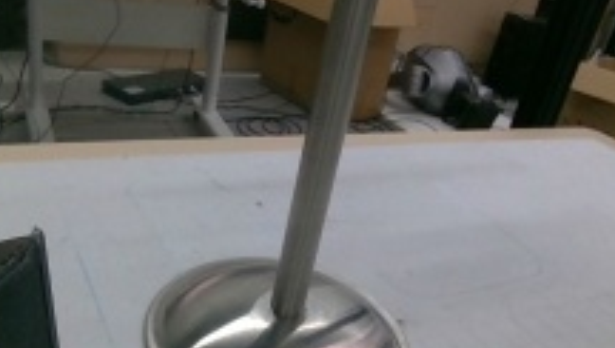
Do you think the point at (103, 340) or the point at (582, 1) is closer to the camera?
the point at (103, 340)

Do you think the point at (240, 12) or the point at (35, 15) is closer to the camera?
the point at (35, 15)

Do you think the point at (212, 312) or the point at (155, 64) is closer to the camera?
the point at (212, 312)

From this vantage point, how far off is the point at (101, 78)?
~2.50 metres

